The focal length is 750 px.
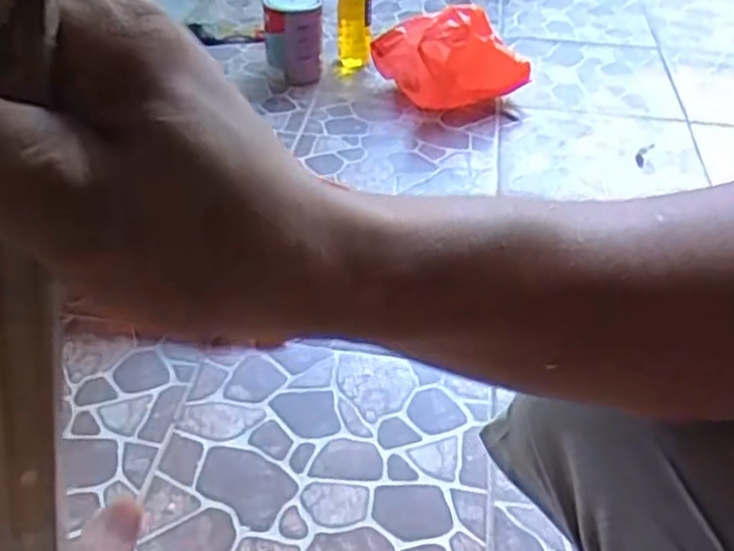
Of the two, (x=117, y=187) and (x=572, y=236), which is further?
(x=572, y=236)

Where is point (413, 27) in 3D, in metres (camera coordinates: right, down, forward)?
(0.075, -0.403, 1.219)

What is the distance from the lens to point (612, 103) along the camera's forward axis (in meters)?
1.248

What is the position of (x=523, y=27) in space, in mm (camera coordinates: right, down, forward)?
(315, -500, 1512)

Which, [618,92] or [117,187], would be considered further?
[618,92]

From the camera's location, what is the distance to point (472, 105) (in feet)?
3.934

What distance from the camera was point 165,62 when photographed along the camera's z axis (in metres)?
0.157

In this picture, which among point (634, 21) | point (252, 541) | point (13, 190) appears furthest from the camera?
point (634, 21)

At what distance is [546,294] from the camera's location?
8.09 inches

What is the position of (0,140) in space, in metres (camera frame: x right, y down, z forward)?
(-0.069, -0.025, 0.140)

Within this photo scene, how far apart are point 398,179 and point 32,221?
90.0 cm

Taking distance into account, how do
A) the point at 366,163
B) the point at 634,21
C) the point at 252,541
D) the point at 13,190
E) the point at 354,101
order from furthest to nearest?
1. the point at 634,21
2. the point at 354,101
3. the point at 366,163
4. the point at 252,541
5. the point at 13,190

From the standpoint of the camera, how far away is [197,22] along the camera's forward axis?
4.445 ft

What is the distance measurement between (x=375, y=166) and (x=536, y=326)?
0.863 m

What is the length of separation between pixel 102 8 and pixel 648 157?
1.079 meters

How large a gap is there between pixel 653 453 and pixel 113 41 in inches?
9.48

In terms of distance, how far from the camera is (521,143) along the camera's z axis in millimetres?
1141

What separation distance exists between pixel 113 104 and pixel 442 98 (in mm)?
1062

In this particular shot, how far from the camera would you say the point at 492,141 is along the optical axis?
1140 mm

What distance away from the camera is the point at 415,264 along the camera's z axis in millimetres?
189

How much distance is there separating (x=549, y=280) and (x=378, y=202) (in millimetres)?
53

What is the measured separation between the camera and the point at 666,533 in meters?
0.289

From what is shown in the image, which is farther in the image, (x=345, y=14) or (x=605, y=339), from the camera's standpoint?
(x=345, y=14)
